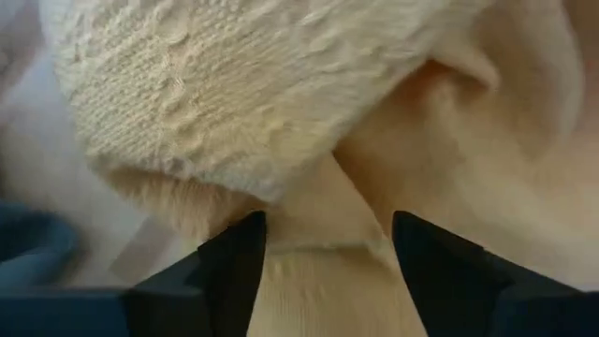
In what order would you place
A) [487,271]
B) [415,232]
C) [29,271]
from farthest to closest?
[29,271], [415,232], [487,271]

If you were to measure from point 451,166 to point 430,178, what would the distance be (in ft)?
0.039

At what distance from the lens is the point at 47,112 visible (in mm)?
149

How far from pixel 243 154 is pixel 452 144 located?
0.117m

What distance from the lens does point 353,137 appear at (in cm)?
15.0

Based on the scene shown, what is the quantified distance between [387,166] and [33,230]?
0.573 ft

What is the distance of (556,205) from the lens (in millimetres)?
157

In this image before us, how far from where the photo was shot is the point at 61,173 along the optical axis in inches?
5.88

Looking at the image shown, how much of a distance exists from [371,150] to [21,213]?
0.171 m

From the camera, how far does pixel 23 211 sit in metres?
0.144

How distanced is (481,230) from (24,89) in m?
0.241

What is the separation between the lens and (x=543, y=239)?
0.156 meters

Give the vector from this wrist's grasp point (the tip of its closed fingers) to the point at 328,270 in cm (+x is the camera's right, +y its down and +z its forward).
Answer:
(0.3, 2.7, 3.3)

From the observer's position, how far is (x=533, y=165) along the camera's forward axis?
157 millimetres

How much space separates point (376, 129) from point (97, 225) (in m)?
0.147

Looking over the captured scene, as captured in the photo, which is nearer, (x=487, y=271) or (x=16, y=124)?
(x=487, y=271)

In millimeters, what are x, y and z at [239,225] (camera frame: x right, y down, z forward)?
(-19, 16, 90)

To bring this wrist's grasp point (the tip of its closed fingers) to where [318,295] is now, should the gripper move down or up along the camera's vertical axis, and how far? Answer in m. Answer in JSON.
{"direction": "down", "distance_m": 0.039}

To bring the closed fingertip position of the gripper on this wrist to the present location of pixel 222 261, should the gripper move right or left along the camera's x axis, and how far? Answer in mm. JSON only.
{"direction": "left", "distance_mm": 28}

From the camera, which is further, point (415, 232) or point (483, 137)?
point (483, 137)

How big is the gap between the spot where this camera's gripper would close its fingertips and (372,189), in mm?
50

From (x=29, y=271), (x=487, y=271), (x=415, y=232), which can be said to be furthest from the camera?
(x=29, y=271)

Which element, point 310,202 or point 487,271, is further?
point 310,202

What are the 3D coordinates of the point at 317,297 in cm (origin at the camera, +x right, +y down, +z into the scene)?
(0.7, 5.9, 14.2)

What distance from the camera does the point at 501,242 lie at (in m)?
0.156

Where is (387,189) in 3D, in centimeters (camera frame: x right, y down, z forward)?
(4.3, 0.9, 15.3)

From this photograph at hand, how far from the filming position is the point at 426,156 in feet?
0.501
